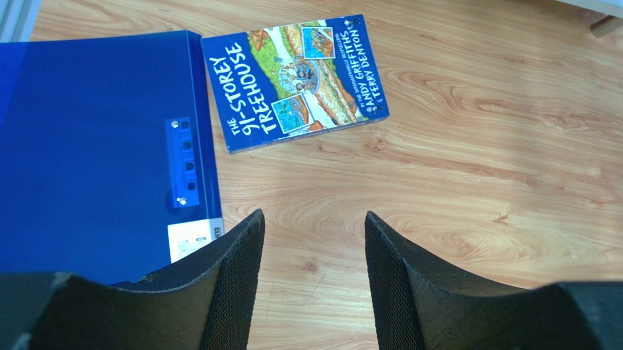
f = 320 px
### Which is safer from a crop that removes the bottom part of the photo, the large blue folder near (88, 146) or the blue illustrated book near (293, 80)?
the blue illustrated book

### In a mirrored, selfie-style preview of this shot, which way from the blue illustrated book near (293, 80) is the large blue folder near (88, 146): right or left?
right

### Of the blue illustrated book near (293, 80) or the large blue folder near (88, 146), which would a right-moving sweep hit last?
the blue illustrated book

